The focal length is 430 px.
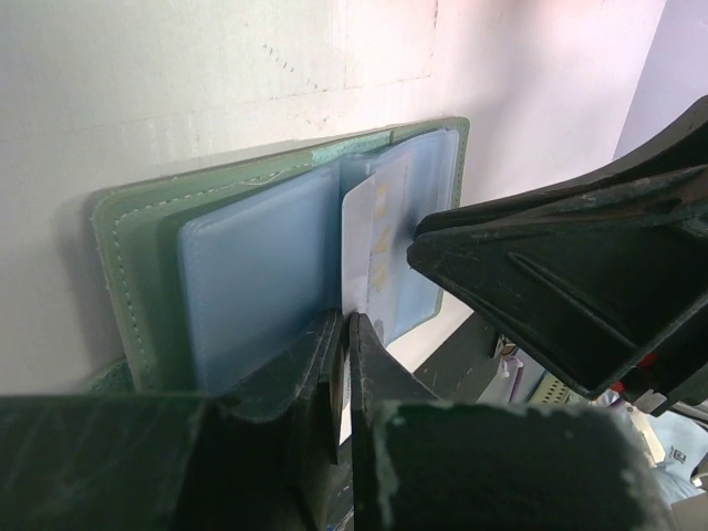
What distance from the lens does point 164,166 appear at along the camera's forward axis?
0.301 feet

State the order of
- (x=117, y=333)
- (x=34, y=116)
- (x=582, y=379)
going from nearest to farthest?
(x=34, y=116), (x=117, y=333), (x=582, y=379)

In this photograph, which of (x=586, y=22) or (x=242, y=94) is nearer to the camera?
(x=242, y=94)

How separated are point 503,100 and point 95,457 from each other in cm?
23.5

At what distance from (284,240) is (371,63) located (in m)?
0.06

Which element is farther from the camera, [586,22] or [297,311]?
[586,22]

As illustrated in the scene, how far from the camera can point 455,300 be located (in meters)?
0.28

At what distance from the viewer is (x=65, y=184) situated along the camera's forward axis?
7.8cm

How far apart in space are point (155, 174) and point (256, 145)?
27 mm

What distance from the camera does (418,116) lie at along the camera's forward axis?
6.46 inches

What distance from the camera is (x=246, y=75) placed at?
0.327 ft

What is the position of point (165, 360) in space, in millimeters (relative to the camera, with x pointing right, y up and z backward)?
(-46, -22, -103)

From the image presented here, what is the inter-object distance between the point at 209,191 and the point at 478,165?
16.1 cm

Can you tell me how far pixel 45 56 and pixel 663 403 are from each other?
0.595ft

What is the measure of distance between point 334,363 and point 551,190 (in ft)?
0.35

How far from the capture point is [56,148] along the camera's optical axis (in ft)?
0.25

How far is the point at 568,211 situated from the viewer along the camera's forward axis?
0.14 metres

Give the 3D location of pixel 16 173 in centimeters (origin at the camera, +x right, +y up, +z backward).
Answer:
(-5.8, 1.6, -7.2)

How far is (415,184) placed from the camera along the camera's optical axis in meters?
0.16

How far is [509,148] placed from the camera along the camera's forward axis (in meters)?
0.25

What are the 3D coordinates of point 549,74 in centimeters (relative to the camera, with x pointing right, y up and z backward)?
(11.6, 11.9, -26.2)

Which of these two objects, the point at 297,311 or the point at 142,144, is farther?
the point at 297,311

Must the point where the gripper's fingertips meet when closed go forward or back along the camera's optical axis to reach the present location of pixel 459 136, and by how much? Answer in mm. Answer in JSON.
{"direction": "forward", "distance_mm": 40}

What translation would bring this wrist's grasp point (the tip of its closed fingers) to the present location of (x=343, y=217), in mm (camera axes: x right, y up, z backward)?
(0, 32, 22)

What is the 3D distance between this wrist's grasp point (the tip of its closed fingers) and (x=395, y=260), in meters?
0.03

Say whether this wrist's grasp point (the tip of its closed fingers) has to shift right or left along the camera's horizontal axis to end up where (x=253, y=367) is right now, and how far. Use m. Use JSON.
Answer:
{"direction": "left", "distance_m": 0.026}

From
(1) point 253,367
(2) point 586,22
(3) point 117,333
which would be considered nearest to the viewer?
(3) point 117,333
